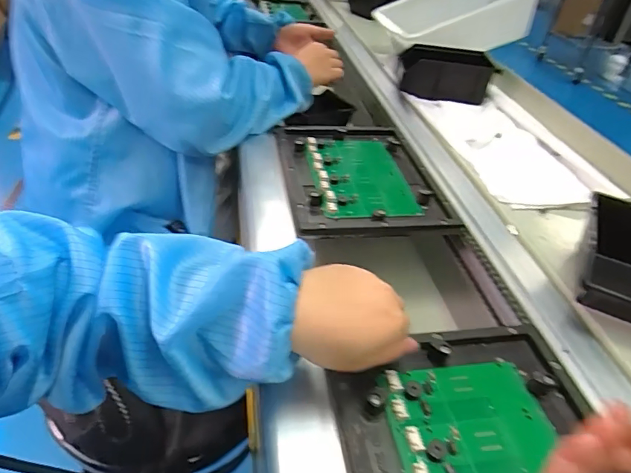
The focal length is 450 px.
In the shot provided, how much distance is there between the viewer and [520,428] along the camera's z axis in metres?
0.333

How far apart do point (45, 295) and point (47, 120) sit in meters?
0.451

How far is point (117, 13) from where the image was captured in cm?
52.3

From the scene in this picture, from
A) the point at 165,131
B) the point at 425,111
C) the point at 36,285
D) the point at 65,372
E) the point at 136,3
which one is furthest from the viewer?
the point at 425,111

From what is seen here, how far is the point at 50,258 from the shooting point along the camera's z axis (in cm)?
29.9

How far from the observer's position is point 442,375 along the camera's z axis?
1.182 ft

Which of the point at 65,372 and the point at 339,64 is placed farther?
the point at 339,64

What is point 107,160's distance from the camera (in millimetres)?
663

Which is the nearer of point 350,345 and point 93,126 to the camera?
point 350,345

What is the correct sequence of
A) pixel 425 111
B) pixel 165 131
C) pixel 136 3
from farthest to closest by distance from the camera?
pixel 425 111 → pixel 165 131 → pixel 136 3

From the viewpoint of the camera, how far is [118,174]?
68.2 centimetres

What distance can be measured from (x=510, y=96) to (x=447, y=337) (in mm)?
564

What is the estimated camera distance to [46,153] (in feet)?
2.165

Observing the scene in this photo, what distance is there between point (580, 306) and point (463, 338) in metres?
0.129

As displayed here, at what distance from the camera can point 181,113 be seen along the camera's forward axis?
56.3 cm

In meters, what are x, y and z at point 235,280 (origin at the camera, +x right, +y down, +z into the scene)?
(-0.049, 0.027, 0.278)

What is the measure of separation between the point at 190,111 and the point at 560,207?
18.59 inches

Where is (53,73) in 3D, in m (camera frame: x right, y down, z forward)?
(-0.351, -0.219, 0.605)

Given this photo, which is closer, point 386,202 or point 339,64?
point 386,202

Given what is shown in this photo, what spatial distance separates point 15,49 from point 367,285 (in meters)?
0.591

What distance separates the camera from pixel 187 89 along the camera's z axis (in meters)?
0.566

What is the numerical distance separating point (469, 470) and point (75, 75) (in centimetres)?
63.8

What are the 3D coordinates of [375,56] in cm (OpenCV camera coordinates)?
(12.4, -37.3, 93.9)
